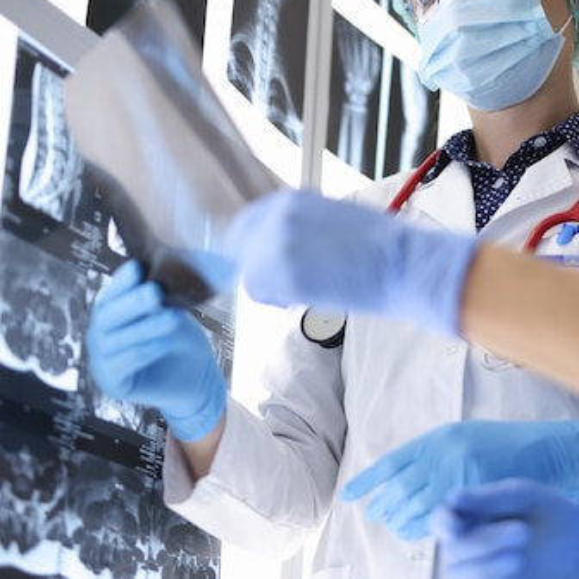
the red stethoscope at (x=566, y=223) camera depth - 1.9 meters
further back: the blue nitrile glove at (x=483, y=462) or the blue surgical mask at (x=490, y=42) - the blue surgical mask
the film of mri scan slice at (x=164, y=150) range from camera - 1.5 meters
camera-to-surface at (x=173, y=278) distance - 1.6 meters
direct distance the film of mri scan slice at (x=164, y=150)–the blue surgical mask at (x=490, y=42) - 0.5 meters
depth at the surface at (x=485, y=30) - 1.9 meters
